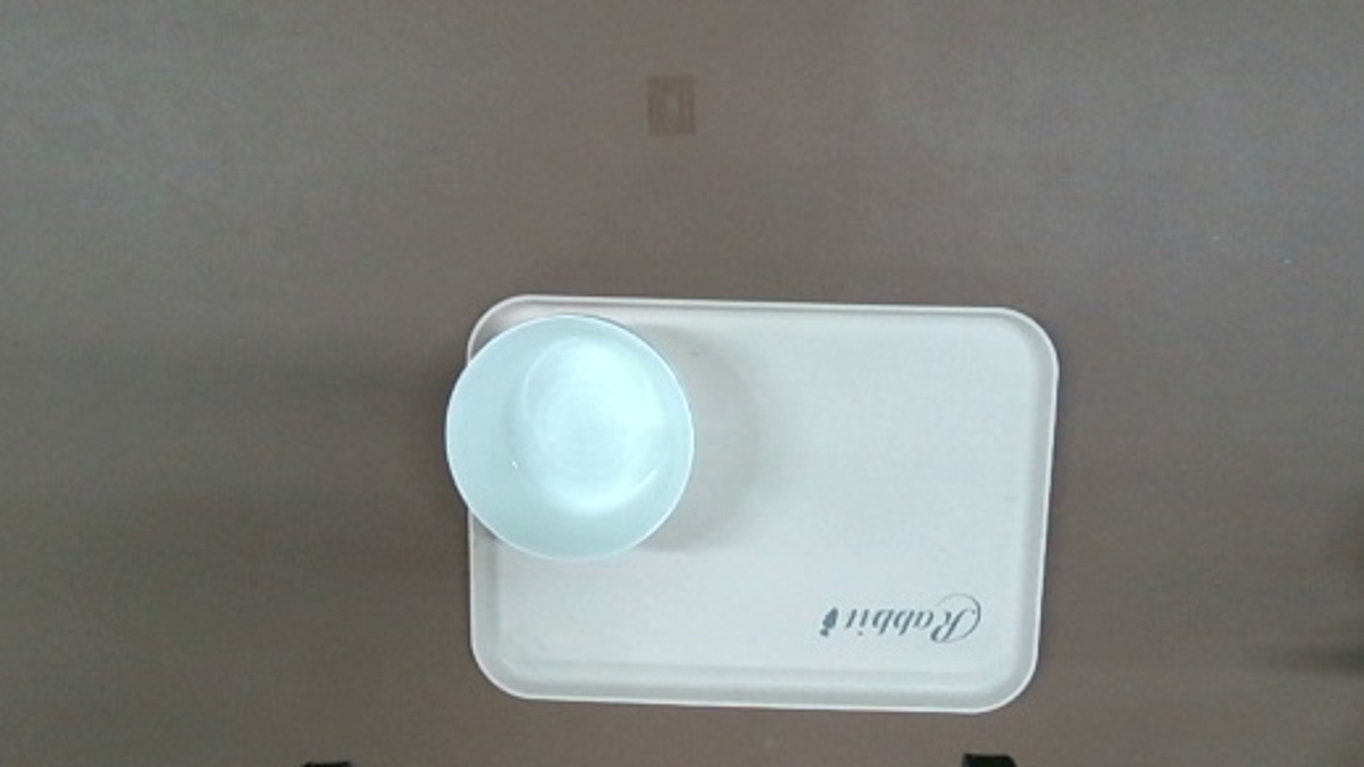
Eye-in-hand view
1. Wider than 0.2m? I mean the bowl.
no
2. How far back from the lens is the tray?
0.545m
